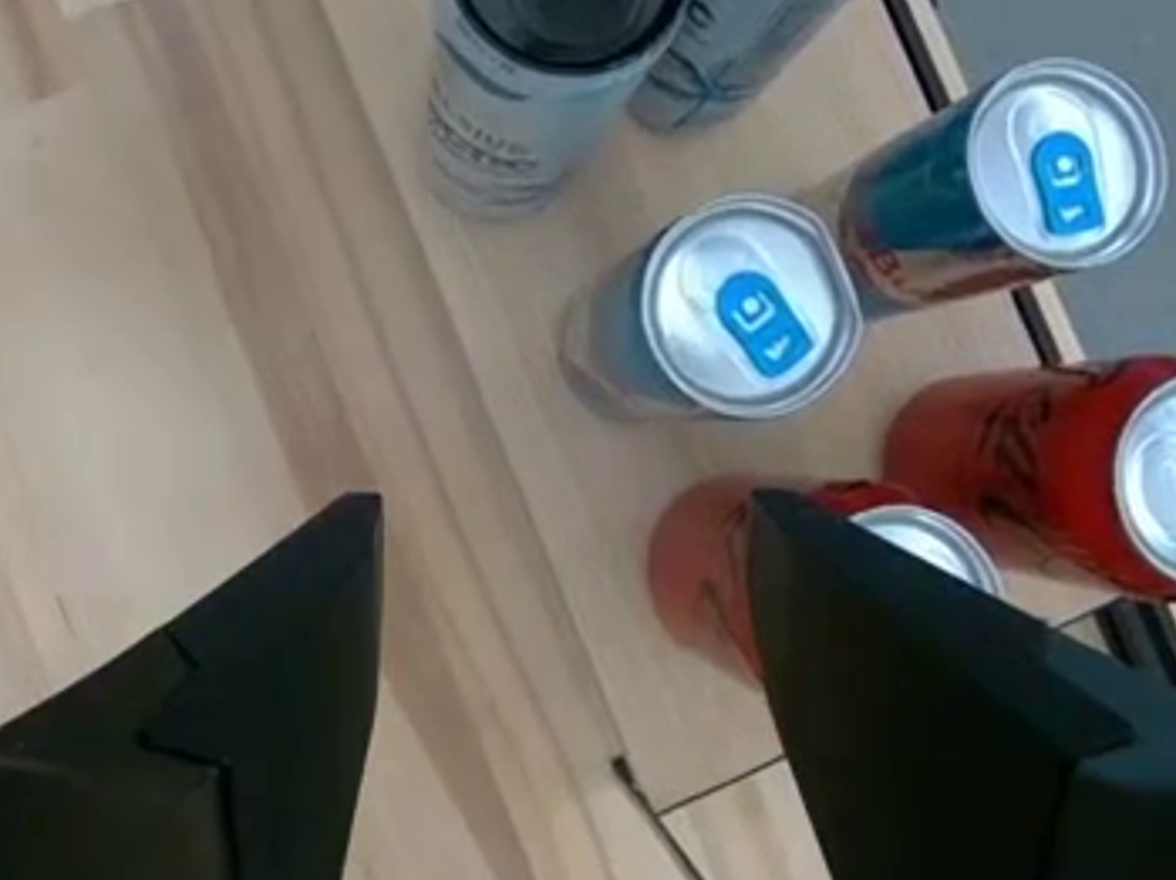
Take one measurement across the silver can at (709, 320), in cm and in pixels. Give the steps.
True size ~ 4.9 cm
Edges: (707, 207), (712, 416)
Size in pixels = sqrt((712 - 707)**2 + (416 - 207)**2) = 209 px
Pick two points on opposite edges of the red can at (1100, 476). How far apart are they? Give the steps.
True size ~ 5.7 cm
Edges: (1100, 365), (1100, 581)
Size in pixels = 581 - 365 = 216 px
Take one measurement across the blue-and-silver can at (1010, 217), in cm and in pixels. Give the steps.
True size ~ 4.9 cm
Edges: (953, 105), (1042, 278)
Size in pixels = sqrt((1042 - 953)**2 + (278 - 105)**2) = 195 px
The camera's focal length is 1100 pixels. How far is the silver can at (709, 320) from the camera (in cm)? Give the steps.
Depth = focal length * true size / size in pixels = 1100 * 4.9 / 209 = 25.8 cm
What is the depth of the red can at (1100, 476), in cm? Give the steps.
Depth = focal length * true size / size in pixels = 1100 * 5.7 / 216 = 29.0 cm
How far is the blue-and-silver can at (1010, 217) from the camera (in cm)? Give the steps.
Depth = focal length * true size / size in pixels = 1100 * 4.9 / 195 = 27.6 cm
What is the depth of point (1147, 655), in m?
0.43
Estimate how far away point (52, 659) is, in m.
0.40
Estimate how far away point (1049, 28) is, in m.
1.35
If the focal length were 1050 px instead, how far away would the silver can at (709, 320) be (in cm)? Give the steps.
Depth = focal length * true size / size in pixels = 1050 * 4.9 / 209 = 24.6 cm
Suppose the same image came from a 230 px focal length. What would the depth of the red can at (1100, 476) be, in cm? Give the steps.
Depth = focal length * true size / size in pixels = 230 * 5.7 / 216 = 6.1 cm
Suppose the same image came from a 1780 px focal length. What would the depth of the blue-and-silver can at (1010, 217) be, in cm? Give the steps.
Depth = focal length * true size / size in pixels = 1780 * 4.9 / 195 = 44.7 cm
